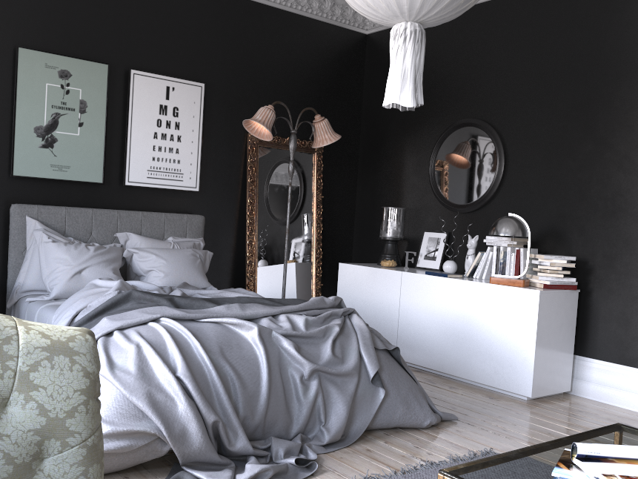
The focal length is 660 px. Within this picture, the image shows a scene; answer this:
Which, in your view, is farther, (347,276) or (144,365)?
(347,276)

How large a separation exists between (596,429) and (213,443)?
180 cm

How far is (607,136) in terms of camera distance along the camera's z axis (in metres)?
5.44

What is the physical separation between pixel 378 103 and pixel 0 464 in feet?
21.3

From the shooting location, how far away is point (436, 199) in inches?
269

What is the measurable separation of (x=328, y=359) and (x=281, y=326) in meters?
0.36

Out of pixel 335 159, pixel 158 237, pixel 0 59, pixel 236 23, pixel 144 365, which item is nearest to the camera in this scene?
pixel 144 365

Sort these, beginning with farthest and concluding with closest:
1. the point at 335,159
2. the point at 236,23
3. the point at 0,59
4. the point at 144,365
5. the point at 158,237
the point at 335,159
the point at 236,23
the point at 158,237
the point at 0,59
the point at 144,365

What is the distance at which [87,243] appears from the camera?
5.66 m

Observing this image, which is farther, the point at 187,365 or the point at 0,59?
the point at 0,59

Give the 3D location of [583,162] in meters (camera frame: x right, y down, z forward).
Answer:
(2.21, -0.65, 5.59)

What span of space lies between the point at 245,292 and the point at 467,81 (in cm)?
311

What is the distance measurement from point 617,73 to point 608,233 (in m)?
1.29

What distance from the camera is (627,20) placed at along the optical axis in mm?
5350

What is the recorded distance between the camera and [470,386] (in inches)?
219

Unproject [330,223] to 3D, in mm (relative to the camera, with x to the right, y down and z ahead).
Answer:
(135, -183, 7583)

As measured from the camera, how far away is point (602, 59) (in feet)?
18.0

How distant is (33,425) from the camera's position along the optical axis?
1676 millimetres

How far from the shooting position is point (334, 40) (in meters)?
7.45

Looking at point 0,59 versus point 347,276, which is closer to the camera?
point 0,59

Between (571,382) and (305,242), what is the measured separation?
119 inches

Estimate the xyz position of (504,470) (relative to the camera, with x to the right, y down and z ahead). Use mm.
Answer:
(580, 724, 2072)

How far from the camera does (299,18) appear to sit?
23.4ft
